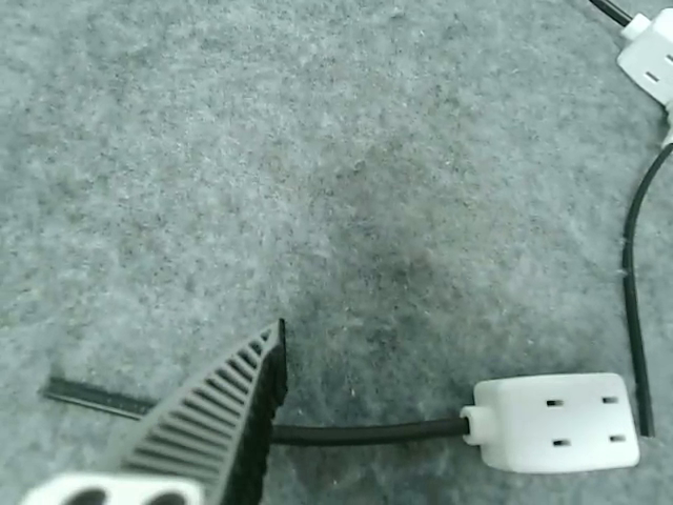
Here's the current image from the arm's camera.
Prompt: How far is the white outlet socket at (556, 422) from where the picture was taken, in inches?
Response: 5.9 in

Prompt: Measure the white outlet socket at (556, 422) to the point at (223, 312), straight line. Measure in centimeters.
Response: 11.1 cm

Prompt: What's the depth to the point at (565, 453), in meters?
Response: 0.147 m

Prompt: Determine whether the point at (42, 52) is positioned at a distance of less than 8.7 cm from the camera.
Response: no

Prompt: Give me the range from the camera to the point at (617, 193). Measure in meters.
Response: 0.213 m

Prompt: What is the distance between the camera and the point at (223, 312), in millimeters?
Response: 154 mm

